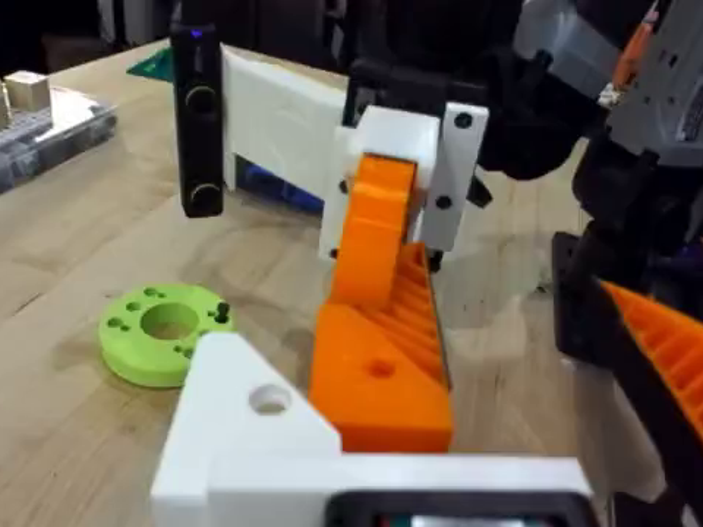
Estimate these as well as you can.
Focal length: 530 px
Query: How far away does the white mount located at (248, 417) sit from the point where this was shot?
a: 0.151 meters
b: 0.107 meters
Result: b: 0.107 meters
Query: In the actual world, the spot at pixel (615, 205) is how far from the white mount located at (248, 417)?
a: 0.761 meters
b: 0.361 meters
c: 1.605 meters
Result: b: 0.361 meters
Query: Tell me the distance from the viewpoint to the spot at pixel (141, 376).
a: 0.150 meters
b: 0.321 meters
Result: b: 0.321 meters
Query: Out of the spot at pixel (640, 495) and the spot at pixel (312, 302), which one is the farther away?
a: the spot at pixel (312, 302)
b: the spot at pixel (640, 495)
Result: a: the spot at pixel (312, 302)
